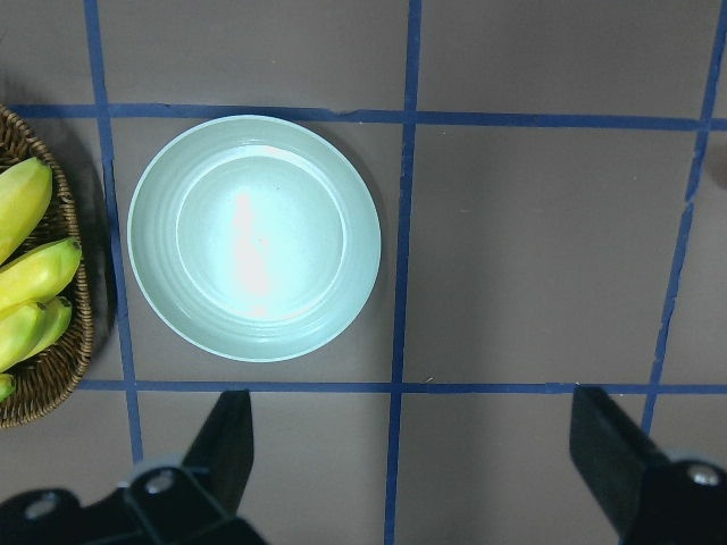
the plate depth estimate:
43.1 cm
true width of the plate:
19.7 cm
